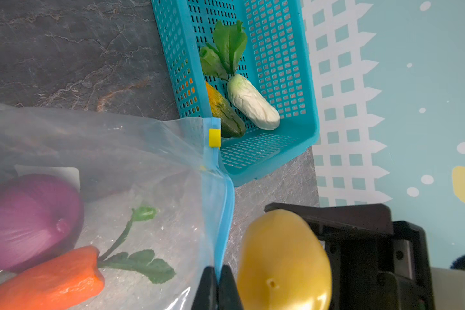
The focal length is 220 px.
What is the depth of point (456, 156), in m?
0.43
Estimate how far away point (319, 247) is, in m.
0.11
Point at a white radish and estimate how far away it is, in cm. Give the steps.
Location: (252, 106)
Edges: (229, 80), (275, 129)
Size in the image = √((275 - 229)² + (129 - 80)²) = 67 px
Real size ≈ 12.4 cm
Distance = focal length · real size / size in the image = 220 · 12.4 / 67 = 40.7 cm
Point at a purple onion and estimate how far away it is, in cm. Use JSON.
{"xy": [25, 220], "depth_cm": 17.3}
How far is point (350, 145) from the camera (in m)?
0.57
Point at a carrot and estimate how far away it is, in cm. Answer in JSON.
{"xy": [12, 297], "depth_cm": 16.3}
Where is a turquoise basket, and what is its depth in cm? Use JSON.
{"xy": [303, 86], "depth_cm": 39.4}
